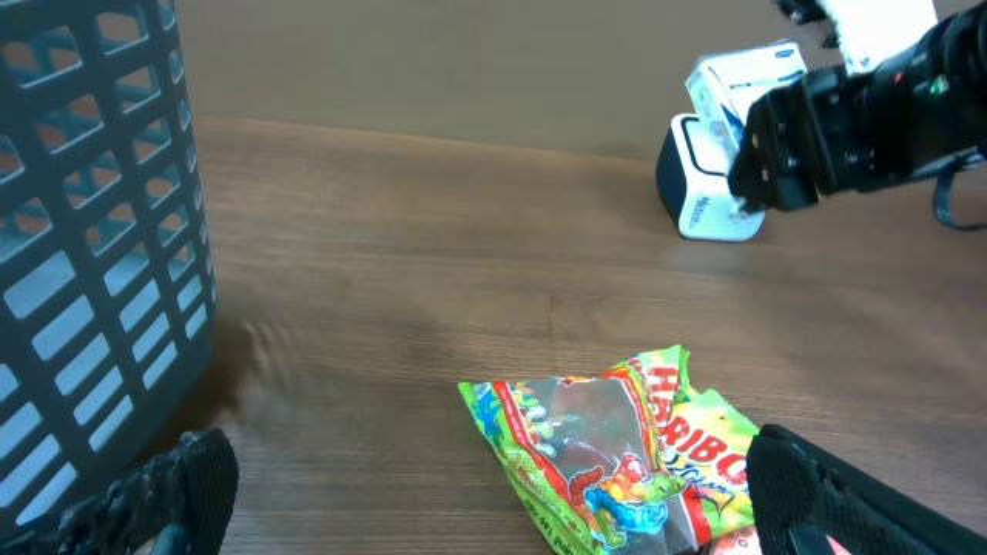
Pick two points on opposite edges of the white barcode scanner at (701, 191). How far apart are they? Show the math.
Physical span ≈ 12.9 cm
Edges: (665, 138), (734, 240)
Span in pixels = √((734 - 665)² + (240 - 138)²) = 123 px
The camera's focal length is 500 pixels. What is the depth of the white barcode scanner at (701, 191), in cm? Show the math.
Depth = focal length · physical span / span in pixels = 500 · 12.9 / 123 = 52.4 cm
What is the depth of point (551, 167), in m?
0.595
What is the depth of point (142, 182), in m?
0.214
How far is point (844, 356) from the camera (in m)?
0.403
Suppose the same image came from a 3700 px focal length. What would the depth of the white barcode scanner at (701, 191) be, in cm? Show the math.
Depth = focal length · physical span / span in pixels = 3700 · 12.9 / 123 = 388.0 cm
